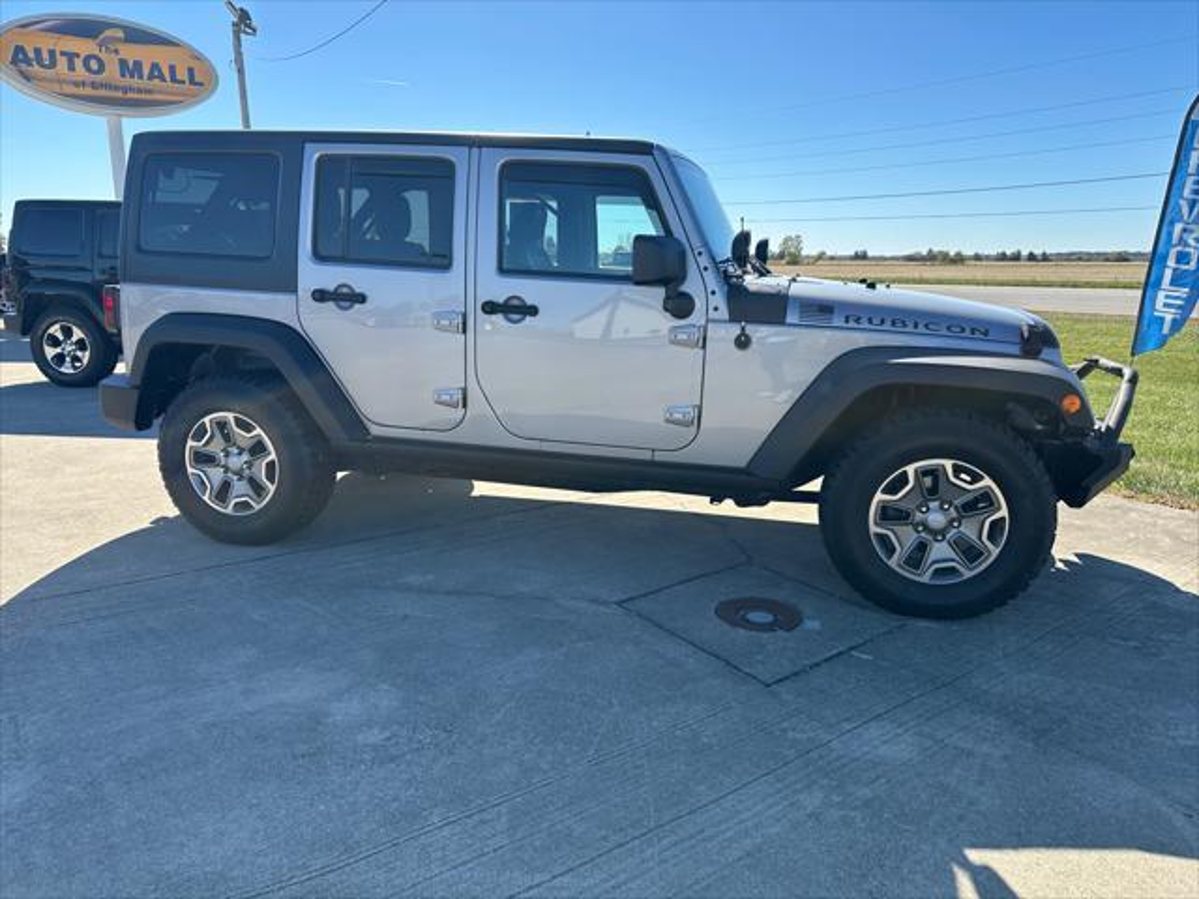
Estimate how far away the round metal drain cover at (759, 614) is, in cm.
360.5
